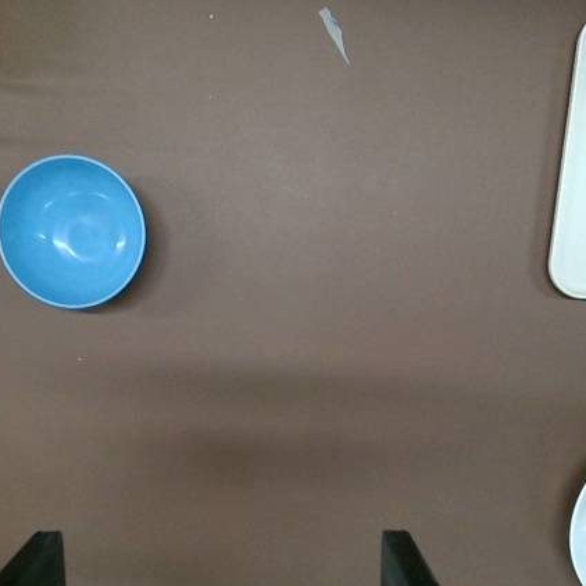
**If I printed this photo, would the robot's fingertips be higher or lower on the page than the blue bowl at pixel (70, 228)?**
lower

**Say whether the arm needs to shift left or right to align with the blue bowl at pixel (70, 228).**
left

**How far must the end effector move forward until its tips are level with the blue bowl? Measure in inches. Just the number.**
14

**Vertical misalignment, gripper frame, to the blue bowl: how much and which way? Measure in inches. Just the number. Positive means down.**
-5

